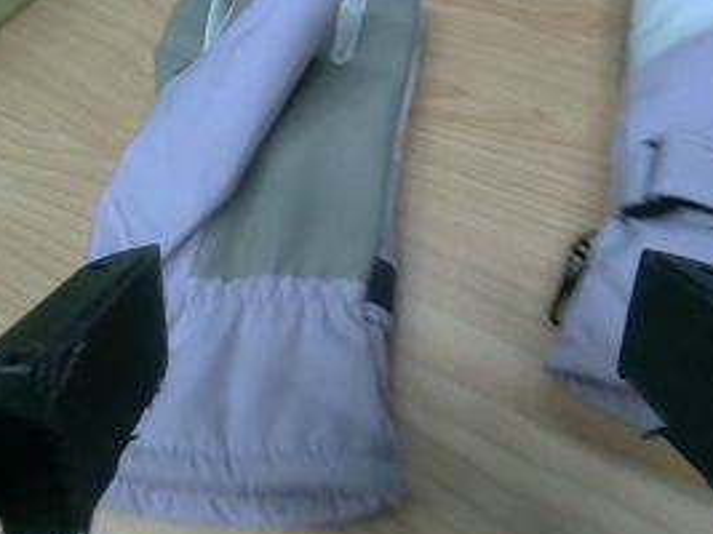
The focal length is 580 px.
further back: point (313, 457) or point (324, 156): point (324, 156)
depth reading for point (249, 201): 19 centimetres
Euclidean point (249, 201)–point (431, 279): 7 centimetres
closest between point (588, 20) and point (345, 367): point (345, 367)
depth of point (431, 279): 20 centimetres
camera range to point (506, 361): 18 centimetres
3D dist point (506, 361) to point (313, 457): 7 centimetres
